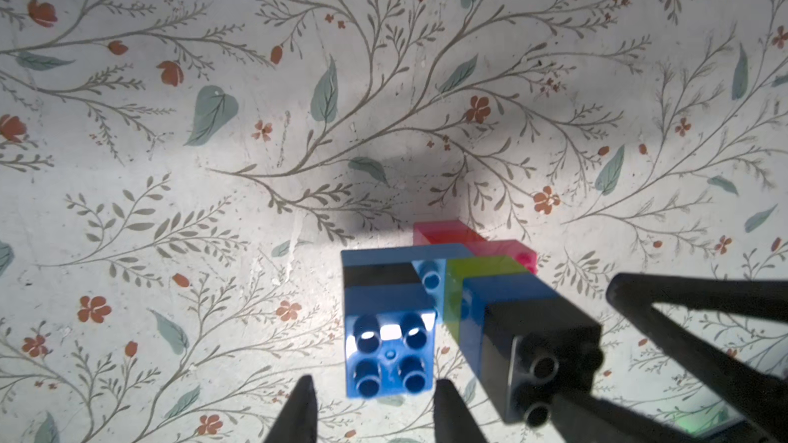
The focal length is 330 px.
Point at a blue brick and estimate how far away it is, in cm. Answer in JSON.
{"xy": [389, 313], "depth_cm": 11.2}
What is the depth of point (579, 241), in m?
0.237
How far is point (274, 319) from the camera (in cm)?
20.6
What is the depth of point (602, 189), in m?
0.231
